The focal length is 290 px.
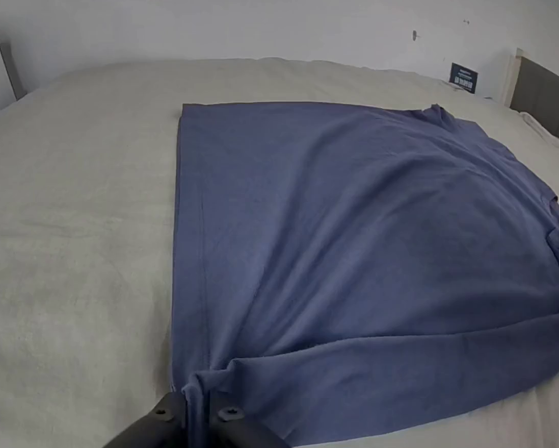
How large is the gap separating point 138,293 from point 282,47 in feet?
3.55

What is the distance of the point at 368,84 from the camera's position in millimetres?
696

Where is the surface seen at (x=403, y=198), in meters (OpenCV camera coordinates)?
(0.127, -0.029, 0.284)

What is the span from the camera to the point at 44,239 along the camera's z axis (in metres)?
0.19

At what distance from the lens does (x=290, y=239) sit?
0.22m

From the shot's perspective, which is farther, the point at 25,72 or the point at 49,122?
the point at 25,72

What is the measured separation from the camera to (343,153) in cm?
33.0

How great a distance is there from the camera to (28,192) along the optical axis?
23.8 centimetres

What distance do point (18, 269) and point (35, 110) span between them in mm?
556

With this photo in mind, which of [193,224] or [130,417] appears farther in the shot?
[193,224]

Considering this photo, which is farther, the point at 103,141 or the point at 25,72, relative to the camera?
the point at 25,72

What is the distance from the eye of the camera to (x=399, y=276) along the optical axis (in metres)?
0.21

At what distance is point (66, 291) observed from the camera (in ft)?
0.52

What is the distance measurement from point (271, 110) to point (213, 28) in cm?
75.6

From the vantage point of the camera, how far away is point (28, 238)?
188 millimetres

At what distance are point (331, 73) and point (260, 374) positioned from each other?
0.82 metres

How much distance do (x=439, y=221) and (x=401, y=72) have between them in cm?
103.6

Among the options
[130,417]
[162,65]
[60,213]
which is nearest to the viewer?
[130,417]

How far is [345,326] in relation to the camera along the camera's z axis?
171mm

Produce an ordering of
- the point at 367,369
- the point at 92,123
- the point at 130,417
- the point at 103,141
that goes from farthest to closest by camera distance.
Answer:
the point at 92,123 → the point at 103,141 → the point at 367,369 → the point at 130,417

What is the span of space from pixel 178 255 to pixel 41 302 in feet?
0.35

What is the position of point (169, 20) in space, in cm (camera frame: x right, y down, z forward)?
(-32.8, -75.4, 84.4)

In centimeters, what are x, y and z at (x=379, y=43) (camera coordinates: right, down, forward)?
(44.1, -71.8, 101.0)
